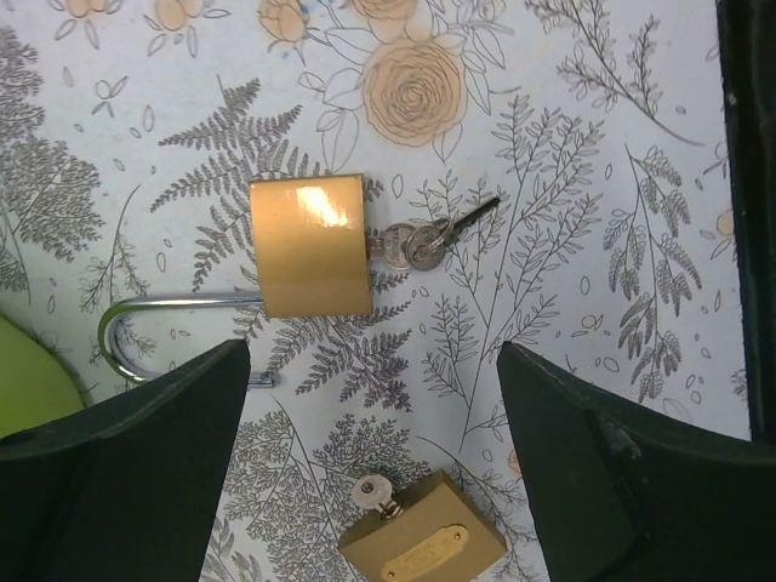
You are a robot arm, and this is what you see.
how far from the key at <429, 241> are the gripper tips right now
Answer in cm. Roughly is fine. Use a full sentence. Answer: The Euclidean distance from the gripper fingertips to the key at <429, 241> is 6cm.
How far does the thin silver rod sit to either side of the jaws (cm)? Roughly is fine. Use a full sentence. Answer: With respect to the gripper tips, the lateral displacement of the thin silver rod is 12cm left.
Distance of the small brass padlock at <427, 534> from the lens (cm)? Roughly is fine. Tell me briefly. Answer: The depth of the small brass padlock at <427, 534> is 22cm.
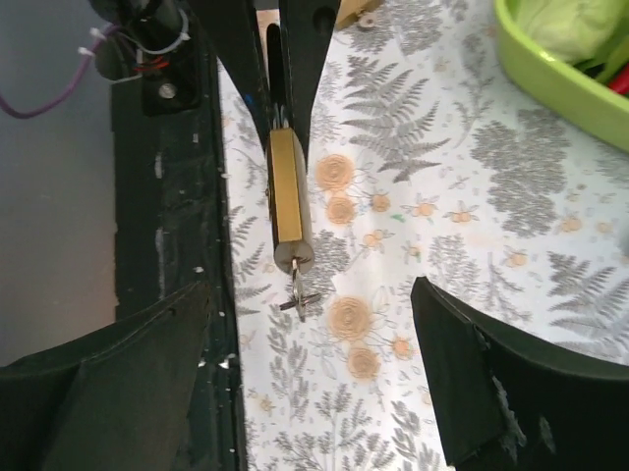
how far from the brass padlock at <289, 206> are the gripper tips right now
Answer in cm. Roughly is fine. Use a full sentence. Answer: The Euclidean distance from the gripper fingertips to the brass padlock at <289, 206> is 3cm.
